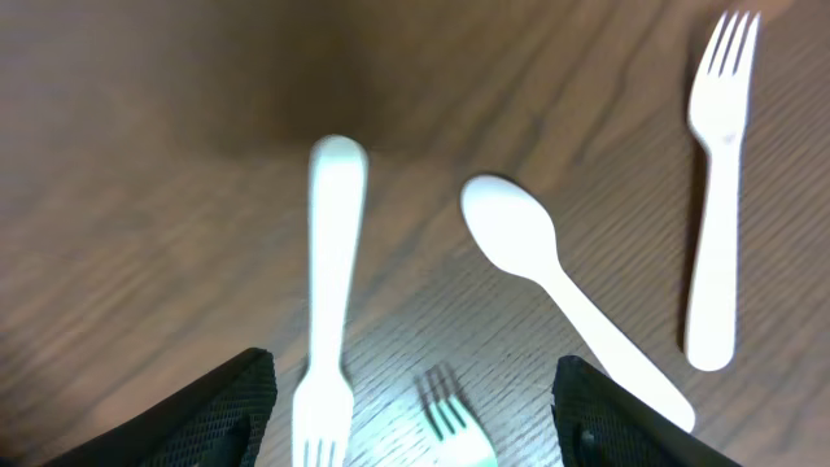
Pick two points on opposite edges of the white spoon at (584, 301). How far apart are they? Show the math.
Actual size ≈ 15.8 cm
Opposite edges: (466, 183), (693, 409)
Apparent size = √((693 − 466)² + (409 − 183)²) = 320 px
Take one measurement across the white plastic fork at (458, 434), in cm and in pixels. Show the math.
Actual size ≈ 2.1 cm
Opposite edges: (438, 439), (481, 429)
Apparent size = √((481 − 438)² + (439 − 429)²) = 44 px
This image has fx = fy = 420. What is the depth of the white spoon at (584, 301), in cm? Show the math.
Depth = focal length × actual size / apparent size = 420 × 15.8 / 320 = 20.7 cm
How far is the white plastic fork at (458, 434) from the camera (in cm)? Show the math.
Depth = focal length × actual size / apparent size = 420 × 2.1 / 44 = 20.0 cm
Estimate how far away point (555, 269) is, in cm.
19.7
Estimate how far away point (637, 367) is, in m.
0.202
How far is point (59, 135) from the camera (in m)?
0.186
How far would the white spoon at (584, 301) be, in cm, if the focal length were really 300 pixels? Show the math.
Depth = focal length × actual size / apparent size = 300 × 15.8 / 320 = 14.8 cm
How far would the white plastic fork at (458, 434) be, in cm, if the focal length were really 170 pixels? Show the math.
Depth = focal length × actual size / apparent size = 170 × 2.1 / 44 = 8.1 cm
